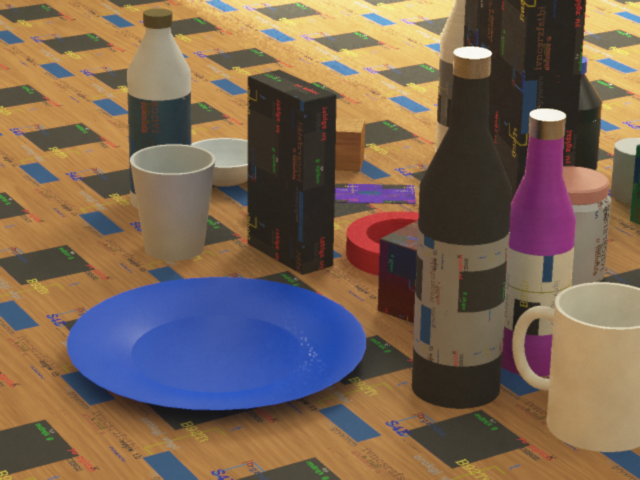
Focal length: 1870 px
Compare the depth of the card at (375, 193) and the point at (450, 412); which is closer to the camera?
the point at (450, 412)

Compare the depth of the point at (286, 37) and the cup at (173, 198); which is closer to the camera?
the cup at (173, 198)

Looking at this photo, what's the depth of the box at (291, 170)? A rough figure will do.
1.8 meters

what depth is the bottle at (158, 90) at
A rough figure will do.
1.9 meters

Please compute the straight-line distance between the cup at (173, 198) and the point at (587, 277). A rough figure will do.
0.4 meters

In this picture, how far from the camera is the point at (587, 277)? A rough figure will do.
1.8 meters

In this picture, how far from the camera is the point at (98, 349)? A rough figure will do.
1.6 meters

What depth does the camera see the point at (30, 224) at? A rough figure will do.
1.9 meters

